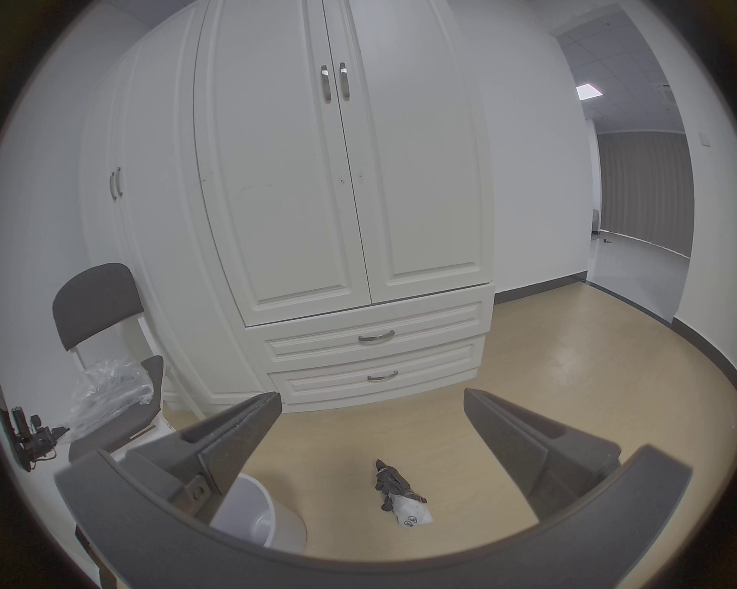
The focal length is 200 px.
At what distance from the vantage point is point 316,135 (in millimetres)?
390

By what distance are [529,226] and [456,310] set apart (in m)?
1.06

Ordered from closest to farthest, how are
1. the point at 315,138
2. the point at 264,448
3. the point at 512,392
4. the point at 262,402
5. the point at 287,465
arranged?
the point at 262,402 → the point at 315,138 → the point at 287,465 → the point at 264,448 → the point at 512,392

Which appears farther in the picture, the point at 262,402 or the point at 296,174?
the point at 296,174

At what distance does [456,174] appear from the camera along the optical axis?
0.45 meters

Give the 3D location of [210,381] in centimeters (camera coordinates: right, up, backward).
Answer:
(-64.1, -34.8, -63.6)

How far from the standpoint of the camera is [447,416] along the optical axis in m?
0.64

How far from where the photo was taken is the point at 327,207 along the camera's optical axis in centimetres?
46.2

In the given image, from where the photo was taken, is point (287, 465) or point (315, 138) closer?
point (315, 138)

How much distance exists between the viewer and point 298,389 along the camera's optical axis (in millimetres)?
676

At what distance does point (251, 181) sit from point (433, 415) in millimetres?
938

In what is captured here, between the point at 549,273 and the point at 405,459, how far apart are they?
162.8 centimetres

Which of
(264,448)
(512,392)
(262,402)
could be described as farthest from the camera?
(512,392)

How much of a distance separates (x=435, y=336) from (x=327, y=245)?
16.90 inches

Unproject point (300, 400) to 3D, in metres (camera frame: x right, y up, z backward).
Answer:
(-0.266, -0.412, -0.701)

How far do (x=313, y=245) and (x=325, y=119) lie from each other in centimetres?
32.0

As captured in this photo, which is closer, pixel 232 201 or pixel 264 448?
pixel 232 201

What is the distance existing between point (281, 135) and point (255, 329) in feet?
1.77

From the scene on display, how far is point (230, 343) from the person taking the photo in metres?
0.57

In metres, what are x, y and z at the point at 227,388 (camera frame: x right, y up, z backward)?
(-0.571, -0.375, -0.654)

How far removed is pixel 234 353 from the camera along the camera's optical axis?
59.3cm

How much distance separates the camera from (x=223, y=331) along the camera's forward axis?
0.56 m

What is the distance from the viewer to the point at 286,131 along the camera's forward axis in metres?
0.38
